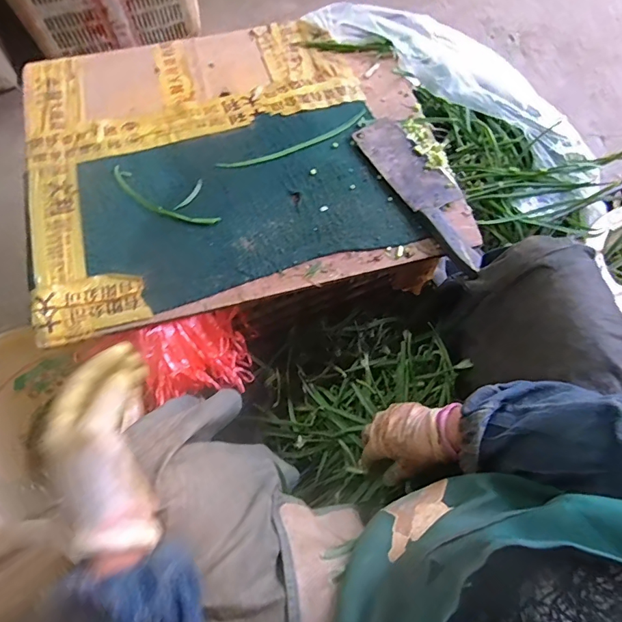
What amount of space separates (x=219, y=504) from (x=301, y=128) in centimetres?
54.2

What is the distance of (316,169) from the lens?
2.122ft

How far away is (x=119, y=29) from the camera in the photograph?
3.694ft

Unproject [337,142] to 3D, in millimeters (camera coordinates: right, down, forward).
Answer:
(41, -257, 672)

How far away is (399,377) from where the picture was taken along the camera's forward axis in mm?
651

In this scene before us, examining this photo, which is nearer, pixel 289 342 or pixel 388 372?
pixel 388 372

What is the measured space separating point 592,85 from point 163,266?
1.214 meters

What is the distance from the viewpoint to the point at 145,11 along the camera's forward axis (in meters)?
1.107

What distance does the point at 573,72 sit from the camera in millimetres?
1170

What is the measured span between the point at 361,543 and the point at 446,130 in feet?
2.296

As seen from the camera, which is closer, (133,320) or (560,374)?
(560,374)

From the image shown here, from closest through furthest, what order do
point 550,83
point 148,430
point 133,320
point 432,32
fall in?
point 148,430 → point 133,320 → point 432,32 → point 550,83

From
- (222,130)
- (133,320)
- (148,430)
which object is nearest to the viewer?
(148,430)

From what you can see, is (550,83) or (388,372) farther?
(550,83)

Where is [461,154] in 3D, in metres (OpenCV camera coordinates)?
(0.270, -0.281, 0.794)

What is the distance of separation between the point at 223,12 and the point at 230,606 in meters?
1.673

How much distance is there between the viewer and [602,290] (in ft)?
1.615

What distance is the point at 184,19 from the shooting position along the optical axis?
1.153m

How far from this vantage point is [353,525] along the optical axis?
0.484 meters

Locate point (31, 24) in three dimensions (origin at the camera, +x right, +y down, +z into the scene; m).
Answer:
(-0.664, -0.682, 1.048)

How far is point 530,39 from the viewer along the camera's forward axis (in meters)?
1.272

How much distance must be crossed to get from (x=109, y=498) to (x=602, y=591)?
29.4 cm

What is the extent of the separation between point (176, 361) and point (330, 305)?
34.9 centimetres
